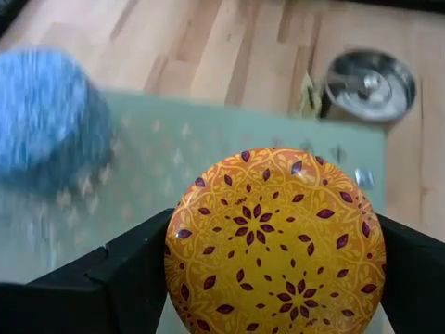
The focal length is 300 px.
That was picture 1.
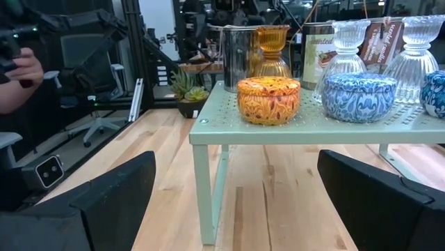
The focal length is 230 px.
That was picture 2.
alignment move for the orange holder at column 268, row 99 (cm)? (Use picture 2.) Lining up the fingers on the orange holder at column 268, row 99 means moving them 2.7 cm to the right and 0.9 cm up.
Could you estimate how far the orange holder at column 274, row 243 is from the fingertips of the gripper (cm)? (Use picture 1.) From the fingertips, the distance to the orange holder at column 274, row 243 comes to 2.8 cm.
